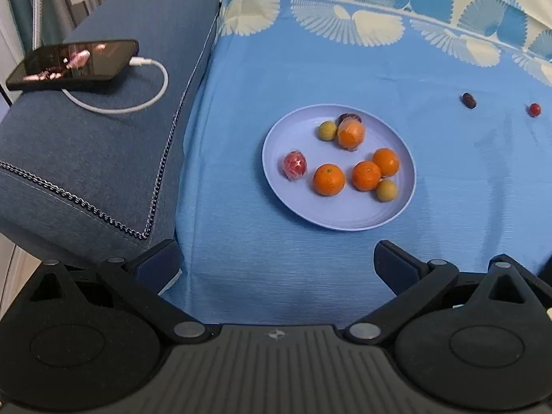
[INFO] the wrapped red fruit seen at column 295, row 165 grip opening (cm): 3.2
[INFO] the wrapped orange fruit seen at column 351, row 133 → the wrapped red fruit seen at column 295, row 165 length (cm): 9.2
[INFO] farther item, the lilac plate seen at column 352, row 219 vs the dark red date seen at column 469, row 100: dark red date
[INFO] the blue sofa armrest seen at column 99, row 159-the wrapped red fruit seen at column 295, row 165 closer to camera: blue sofa armrest
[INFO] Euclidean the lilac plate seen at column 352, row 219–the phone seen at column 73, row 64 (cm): 36.5
